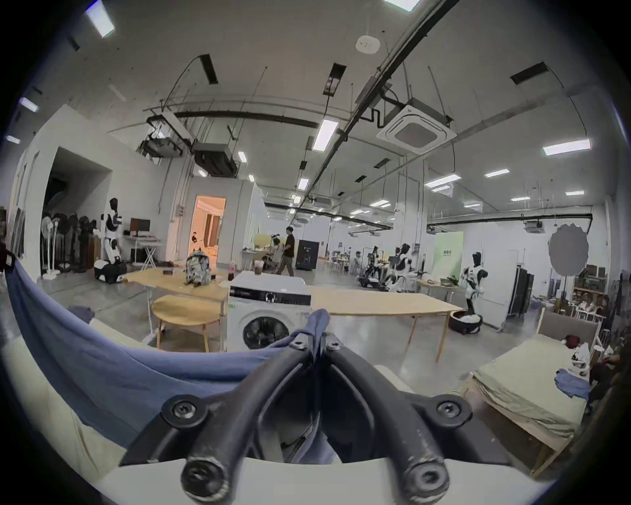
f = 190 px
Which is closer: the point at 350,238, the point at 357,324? Should be the point at 357,324.
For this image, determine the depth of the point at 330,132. 319 cm or so.
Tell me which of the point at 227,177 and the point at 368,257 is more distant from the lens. Looks like the point at 368,257.
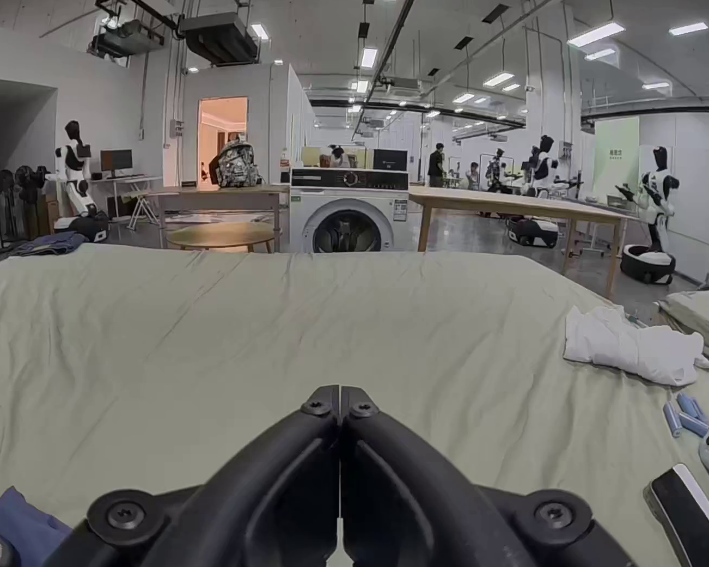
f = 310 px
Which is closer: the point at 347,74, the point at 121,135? Should be the point at 121,135.
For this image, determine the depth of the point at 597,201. 374 cm or so.
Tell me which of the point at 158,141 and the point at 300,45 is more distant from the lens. Looks like the point at 300,45.
